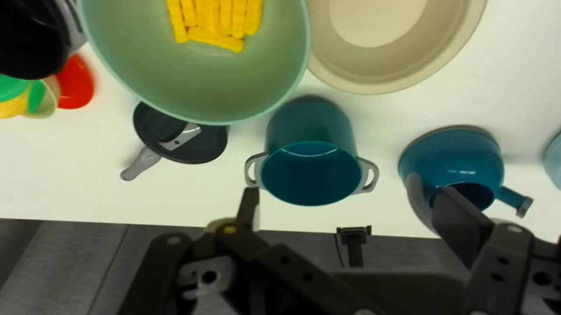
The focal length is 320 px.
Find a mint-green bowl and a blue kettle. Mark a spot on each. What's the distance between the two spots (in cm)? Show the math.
Mint-green bowl: pixel (207, 84), depth ~ 31.1 cm
Blue kettle: pixel (452, 159), depth ~ 38.5 cm
Difference across the image ~ 28.6 cm
Depth difference = 38.5 - 31.1 = 7.4 cm
Distance = sqrt(difference across the image**2 + depth difference**2) = sqrt(28.6**2 + 7.4**2) = 29.5 cm
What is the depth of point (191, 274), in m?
0.110
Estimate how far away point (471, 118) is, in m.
0.397
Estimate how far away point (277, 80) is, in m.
0.290
